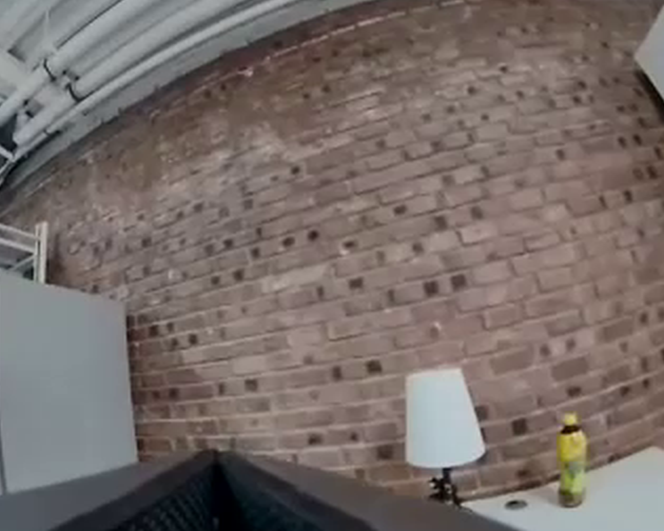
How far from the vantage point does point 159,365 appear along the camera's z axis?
95.9 cm

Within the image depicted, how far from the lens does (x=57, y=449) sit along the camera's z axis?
53.2 centimetres

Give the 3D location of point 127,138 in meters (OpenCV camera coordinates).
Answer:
(-0.921, -0.642, 1.264)

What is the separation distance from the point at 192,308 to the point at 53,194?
116.2cm

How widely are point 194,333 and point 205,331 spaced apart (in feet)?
0.136

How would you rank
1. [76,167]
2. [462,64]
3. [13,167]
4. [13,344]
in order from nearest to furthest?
[13,344]
[462,64]
[76,167]
[13,167]

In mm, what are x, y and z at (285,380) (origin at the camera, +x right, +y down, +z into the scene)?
(-125, 339, 908)

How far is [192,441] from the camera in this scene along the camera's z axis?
88.1cm

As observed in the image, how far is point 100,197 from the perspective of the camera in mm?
1194

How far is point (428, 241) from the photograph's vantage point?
3.193 ft

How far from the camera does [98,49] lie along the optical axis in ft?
3.388

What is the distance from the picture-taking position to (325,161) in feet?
3.534

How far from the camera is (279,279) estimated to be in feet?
3.246

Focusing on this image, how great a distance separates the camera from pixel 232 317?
0.975m

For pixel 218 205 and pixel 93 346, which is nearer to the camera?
pixel 93 346

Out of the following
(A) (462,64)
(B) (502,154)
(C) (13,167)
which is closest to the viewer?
(B) (502,154)

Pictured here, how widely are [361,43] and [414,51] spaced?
20.7 centimetres

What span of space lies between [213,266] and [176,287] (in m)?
0.165

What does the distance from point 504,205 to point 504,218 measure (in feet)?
0.131

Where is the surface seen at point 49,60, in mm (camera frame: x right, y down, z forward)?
(-1106, -947, 899)

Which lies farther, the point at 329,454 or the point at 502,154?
the point at 502,154

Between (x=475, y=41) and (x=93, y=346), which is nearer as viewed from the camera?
(x=93, y=346)

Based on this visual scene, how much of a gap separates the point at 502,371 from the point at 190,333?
94.8cm
